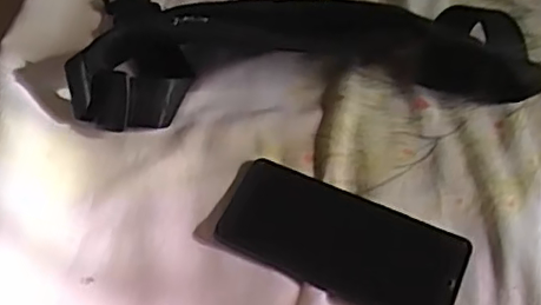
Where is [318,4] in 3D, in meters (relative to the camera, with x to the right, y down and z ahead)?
(0.034, -0.106, 0.504)

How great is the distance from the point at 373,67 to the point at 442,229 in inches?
5.97

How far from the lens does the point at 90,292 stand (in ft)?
1.513

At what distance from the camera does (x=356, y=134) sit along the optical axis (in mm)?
545

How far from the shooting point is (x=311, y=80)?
0.580m

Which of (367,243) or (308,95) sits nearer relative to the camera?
(367,243)

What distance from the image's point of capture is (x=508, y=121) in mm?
554

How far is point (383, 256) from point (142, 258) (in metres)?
0.164

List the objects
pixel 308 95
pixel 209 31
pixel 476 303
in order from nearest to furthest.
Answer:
pixel 476 303
pixel 209 31
pixel 308 95

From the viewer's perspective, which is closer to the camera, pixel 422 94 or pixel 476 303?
pixel 476 303

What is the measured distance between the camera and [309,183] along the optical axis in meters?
0.514

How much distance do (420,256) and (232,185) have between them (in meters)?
0.139

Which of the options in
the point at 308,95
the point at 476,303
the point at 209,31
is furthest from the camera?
the point at 308,95

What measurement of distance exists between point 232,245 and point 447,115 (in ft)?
0.659

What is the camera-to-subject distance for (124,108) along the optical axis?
0.541 metres

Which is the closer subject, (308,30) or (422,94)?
(308,30)

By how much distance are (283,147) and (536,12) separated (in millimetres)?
275

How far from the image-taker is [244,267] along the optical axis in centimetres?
47.9

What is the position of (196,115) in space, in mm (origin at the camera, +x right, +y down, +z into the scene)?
(-58, -28, 547)

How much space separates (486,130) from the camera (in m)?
0.548

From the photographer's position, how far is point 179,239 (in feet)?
1.611

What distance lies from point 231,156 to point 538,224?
220 mm

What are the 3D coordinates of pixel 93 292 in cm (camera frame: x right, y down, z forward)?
(-11.7, 9.2, 46.2)
